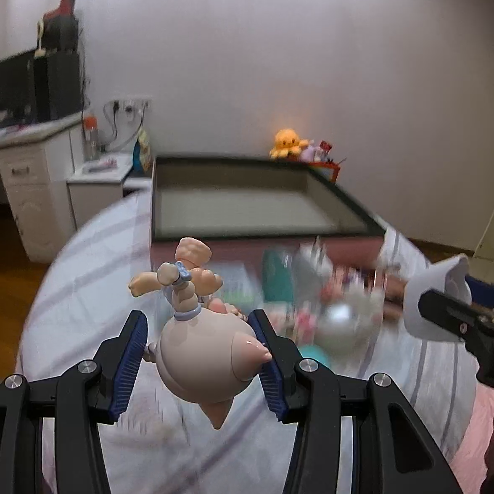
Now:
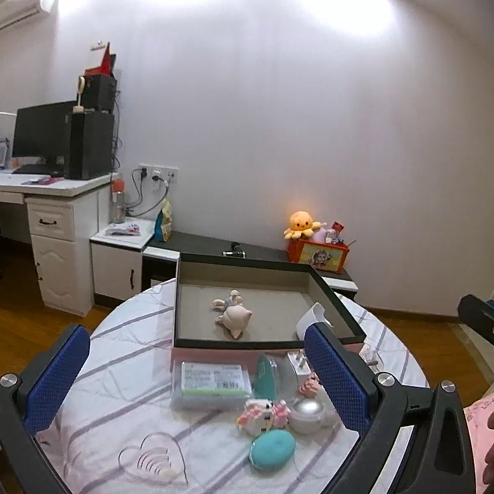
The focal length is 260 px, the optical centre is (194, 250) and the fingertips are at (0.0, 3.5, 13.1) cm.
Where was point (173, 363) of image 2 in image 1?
[153, 267]
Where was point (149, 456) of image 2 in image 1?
[132, 408]
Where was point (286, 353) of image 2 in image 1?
[299, 244]
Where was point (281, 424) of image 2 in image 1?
[307, 340]
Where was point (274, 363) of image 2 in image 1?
[286, 258]
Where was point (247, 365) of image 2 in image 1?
[252, 263]
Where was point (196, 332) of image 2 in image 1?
[181, 231]
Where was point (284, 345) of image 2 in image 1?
[293, 236]
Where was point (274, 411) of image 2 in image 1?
[296, 324]
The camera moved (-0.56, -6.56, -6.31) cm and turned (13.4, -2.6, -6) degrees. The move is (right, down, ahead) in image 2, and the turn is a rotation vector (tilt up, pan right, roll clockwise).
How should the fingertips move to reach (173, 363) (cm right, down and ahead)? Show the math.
Match in image 1: (153, 267)
Lens distortion: too large to triangulate
Estimated depth: about 29.0 cm
Right of the camera: about -2.6 cm
Down from the camera: about 13.6 cm
Offset = (right, down, depth) - fingertips = (-2.6, 13.6, 29.0) - (0.0, 3.5, 13.1) = (-2.6, 10.1, 15.9) cm
Between the fingers? no
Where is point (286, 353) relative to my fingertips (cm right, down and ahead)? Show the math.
Match in image 1: (299, 244)
Lens distortion: too large to triangulate
Estimated depth: about 28.6 cm
Right of the camera: about 11.3 cm
Down from the camera: about 12.7 cm
Offset = (right, down, depth) - fingertips = (11.3, 12.7, 28.6) - (0.0, 3.5, 13.1) = (11.3, 9.2, 15.5) cm
Between the fingers? no
